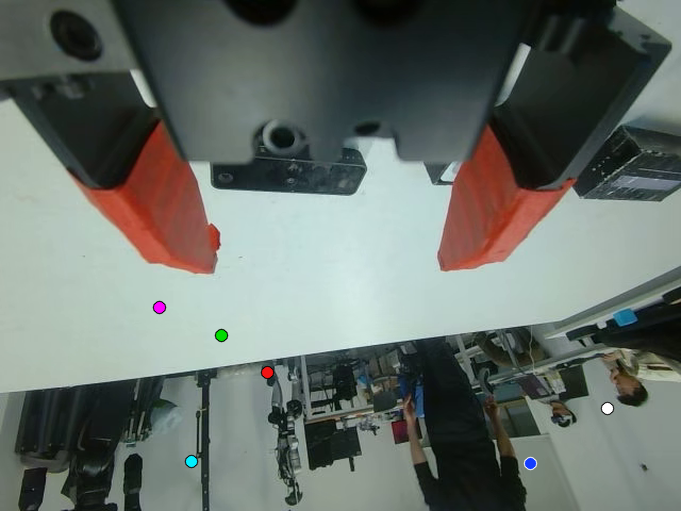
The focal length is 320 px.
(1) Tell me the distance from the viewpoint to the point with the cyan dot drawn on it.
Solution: Depth: 2.14 metres.
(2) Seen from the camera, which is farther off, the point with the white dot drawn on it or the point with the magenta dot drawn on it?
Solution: The farther one is the point with the white dot drawn on it.
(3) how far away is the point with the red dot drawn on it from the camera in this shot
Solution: Around 2.26 metres.
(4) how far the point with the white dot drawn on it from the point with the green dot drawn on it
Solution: Estimated: 3.25 metres.
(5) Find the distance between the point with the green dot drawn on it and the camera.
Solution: The depth is 0.44 metres.
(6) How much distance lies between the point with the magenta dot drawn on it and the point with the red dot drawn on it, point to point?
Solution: Estimated: 2.14 metres.
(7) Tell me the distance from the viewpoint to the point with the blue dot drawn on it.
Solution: The camera is 2.91 metres from the point with the blue dot drawn on it.
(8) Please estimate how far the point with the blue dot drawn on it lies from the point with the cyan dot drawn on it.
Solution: About 2.97 metres.
